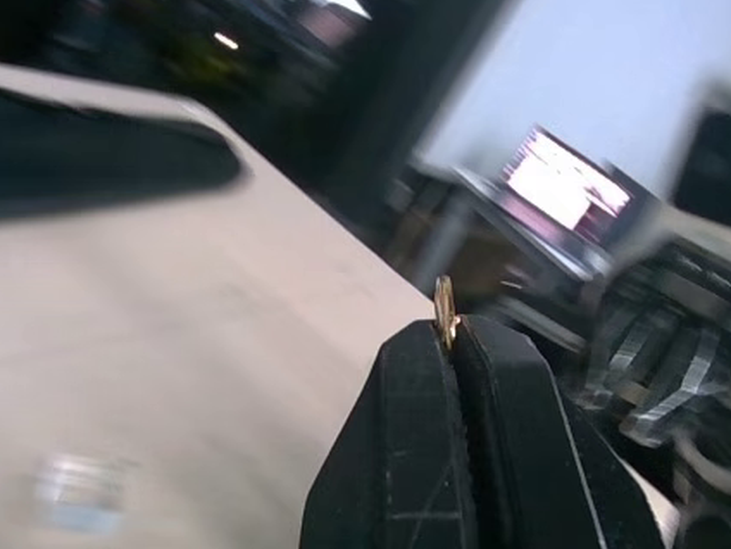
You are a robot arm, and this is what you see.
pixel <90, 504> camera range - 317mm
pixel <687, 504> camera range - 355mm
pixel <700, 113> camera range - 204mm
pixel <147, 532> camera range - 321mm
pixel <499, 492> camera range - 61mm
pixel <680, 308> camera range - 198mm
